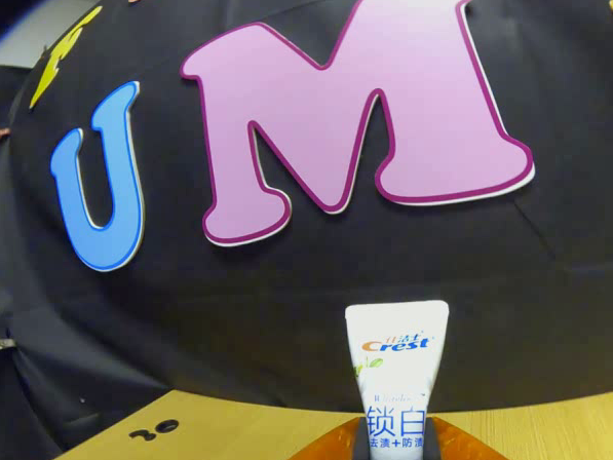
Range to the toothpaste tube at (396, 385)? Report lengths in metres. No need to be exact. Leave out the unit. 0.11
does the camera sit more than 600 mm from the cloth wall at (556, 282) no
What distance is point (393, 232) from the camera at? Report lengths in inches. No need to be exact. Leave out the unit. 12
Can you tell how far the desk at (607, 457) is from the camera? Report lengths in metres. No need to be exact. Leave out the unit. 0.14
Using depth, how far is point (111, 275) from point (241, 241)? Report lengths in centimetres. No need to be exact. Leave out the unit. 32
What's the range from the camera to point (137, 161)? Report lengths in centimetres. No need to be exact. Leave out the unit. 42
